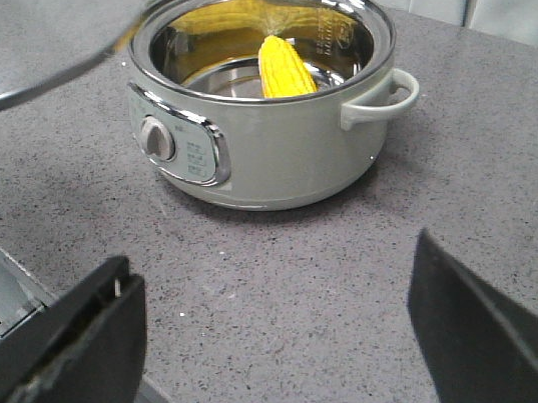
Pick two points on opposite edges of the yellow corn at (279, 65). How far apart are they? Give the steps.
Actual size ≈ 4.5 cm
Opposite edges: (259, 69), (304, 62)
Size in pixels = √((304 - 259)² + (69 - 62)²) = 46 px
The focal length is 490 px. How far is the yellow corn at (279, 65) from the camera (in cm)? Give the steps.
Distance from the camera = focal length × actual size / size in pixels = 490 × 4.5 / 46 = 47.9 cm
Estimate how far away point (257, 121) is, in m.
0.367
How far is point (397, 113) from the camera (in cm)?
37.1
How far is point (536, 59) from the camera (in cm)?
65.4
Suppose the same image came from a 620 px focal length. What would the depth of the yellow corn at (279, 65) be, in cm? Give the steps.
Distance from the camera = focal length × actual size / size in pixels = 620 × 4.5 / 46 = 60.7 cm
